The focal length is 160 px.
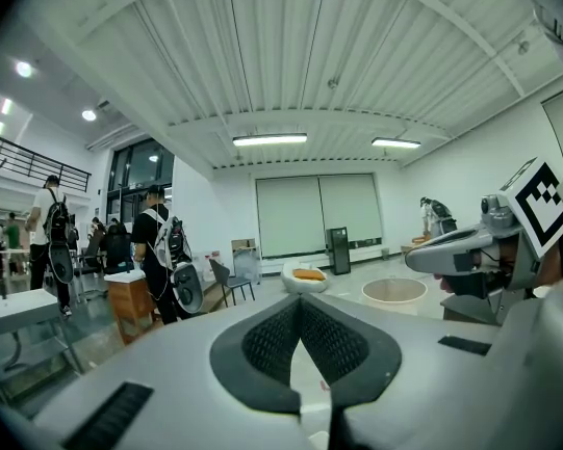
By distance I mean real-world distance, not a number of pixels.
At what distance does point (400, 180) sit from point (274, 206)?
13.239 feet

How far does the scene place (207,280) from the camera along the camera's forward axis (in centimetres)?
324.8

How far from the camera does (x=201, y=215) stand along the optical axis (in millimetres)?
4087

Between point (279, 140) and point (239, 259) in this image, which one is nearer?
point (279, 140)

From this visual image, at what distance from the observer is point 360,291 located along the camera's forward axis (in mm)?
2289

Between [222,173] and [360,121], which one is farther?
[222,173]

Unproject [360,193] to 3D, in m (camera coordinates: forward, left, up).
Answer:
(4.261, -2.340, 0.924)

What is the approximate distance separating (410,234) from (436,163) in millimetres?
2248

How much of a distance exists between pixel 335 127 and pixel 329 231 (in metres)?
2.224

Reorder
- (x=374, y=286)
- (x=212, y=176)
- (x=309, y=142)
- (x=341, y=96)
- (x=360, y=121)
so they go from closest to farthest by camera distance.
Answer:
1. (x=374, y=286)
2. (x=341, y=96)
3. (x=360, y=121)
4. (x=309, y=142)
5. (x=212, y=176)

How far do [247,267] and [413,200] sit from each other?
5011mm

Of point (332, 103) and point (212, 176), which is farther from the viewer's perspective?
point (212, 176)

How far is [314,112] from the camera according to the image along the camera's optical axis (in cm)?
207.8

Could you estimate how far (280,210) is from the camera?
4261 mm

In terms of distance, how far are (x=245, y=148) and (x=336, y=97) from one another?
210.4cm

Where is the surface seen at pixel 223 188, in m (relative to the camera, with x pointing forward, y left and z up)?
(4.126, 1.593, 0.976)

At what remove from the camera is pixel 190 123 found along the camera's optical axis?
2.062m

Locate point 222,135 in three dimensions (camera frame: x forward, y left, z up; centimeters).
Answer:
(257.0, 111.3, 161.6)

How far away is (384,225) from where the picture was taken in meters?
4.032

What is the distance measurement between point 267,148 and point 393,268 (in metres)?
3.933

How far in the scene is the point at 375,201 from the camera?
424.3 centimetres

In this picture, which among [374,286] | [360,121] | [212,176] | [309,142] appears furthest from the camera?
[212,176]

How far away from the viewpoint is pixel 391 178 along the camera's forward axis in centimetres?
406.6
